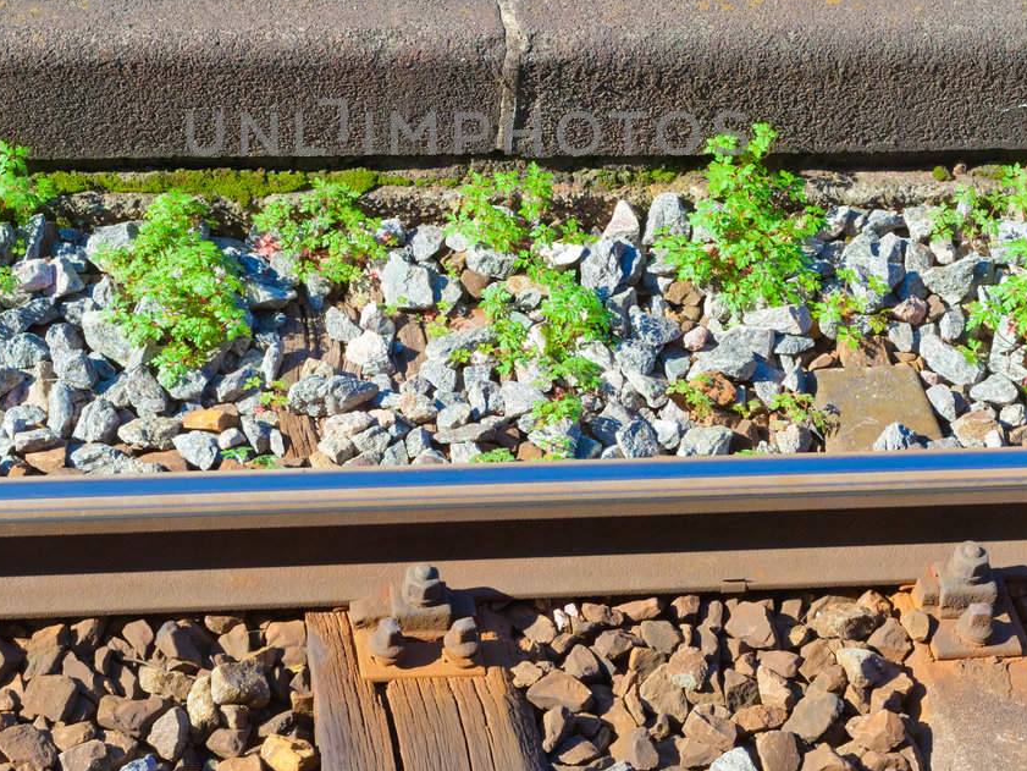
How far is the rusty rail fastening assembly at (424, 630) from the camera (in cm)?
292.6
